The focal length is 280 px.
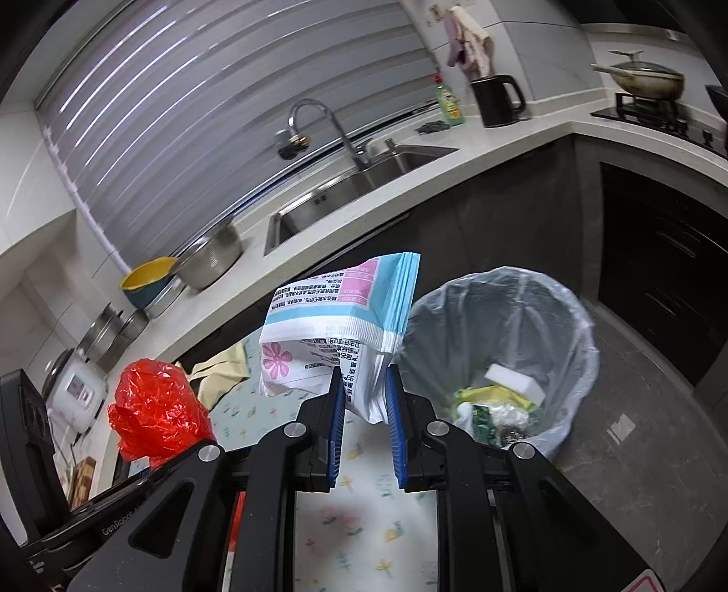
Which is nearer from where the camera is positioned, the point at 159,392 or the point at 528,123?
the point at 159,392

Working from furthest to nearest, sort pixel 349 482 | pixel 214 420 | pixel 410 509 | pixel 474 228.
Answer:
pixel 474 228 → pixel 214 420 → pixel 349 482 → pixel 410 509

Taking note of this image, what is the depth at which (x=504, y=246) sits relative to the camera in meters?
0.72

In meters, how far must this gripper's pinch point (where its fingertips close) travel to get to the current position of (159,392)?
0.14

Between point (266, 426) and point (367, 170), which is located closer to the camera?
point (266, 426)

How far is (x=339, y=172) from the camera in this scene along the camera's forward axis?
1024 mm

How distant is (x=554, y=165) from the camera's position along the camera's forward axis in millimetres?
616

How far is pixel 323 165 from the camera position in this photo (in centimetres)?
100.5

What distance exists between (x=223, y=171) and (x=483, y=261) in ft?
3.31

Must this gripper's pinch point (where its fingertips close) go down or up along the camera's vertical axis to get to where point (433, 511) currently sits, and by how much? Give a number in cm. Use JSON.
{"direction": "down", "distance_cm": 13.8}

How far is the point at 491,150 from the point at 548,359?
488 millimetres

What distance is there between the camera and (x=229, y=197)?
3.284ft

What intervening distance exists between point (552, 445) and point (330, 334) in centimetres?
21.4

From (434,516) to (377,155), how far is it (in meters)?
1.09

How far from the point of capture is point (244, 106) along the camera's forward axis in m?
0.82

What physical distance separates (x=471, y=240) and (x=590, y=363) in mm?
527

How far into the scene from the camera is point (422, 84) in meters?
0.94

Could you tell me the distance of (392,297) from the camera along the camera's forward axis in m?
0.13

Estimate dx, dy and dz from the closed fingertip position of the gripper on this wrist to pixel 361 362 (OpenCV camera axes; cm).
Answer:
(-0.3, -1.3, -1.1)

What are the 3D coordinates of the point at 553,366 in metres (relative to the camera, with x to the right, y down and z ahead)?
(0.286, 0.092, 0.353)

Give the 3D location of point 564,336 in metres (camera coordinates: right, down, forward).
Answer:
(0.257, 0.039, 0.298)

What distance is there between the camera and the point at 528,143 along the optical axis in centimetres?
55.3

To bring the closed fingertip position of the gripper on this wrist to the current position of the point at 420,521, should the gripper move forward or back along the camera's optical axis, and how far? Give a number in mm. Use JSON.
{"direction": "forward", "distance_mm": 57}

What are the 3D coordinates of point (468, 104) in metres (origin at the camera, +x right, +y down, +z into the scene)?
(0.431, -0.850, 0.905)

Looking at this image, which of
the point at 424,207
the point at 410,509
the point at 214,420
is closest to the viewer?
the point at 410,509

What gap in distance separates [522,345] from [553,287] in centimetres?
14.8

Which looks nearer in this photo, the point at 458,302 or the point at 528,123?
the point at 458,302
